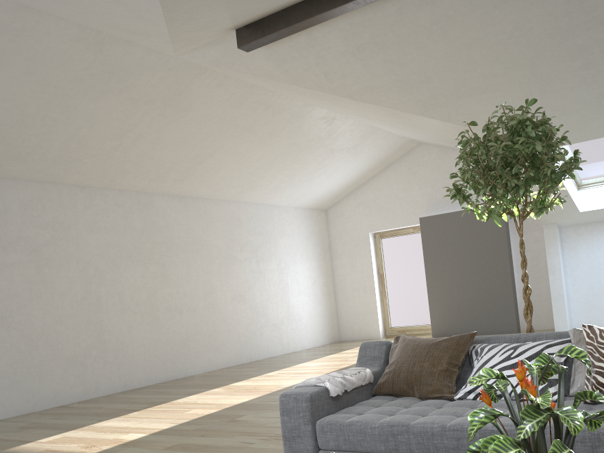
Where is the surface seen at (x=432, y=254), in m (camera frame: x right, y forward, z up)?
(2.40, 11.04, -0.52)

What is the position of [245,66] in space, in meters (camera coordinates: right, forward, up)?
(-0.59, 6.74, 1.70)

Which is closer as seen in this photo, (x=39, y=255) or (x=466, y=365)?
(x=466, y=365)

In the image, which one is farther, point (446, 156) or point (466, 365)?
point (446, 156)

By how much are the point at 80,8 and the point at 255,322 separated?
6570mm

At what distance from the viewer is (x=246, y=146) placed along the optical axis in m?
9.11

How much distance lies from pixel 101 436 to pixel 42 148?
11.8 feet

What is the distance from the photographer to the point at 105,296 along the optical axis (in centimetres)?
833

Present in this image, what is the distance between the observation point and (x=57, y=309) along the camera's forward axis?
7.76 meters

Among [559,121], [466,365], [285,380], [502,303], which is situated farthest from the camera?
[502,303]

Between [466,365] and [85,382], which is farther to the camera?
[85,382]

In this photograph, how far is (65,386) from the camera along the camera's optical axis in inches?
301

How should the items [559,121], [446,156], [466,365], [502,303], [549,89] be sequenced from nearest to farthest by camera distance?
[466,365]
[549,89]
[559,121]
[502,303]
[446,156]

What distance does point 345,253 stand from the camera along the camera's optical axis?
41.2ft

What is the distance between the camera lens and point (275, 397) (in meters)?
6.20

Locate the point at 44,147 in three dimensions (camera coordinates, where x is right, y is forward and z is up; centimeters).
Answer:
(-292, 731, 88)

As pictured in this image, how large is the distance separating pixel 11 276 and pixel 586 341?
263 inches

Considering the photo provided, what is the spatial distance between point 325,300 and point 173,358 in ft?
13.5

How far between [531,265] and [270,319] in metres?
4.71

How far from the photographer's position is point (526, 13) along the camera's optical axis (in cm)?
547

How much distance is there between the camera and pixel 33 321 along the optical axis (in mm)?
7502

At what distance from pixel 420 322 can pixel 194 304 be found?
4571mm

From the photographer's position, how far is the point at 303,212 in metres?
12.2
